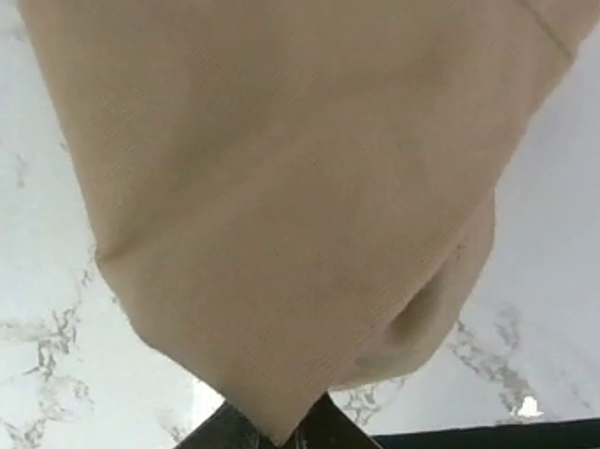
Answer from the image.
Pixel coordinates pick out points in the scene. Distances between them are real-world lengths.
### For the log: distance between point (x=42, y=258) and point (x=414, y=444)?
around 5.6in

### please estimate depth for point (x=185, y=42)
around 5.1in

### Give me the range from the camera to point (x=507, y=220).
around 7.7in

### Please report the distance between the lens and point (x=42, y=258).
around 6.7in

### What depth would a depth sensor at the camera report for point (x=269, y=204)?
around 4.9in

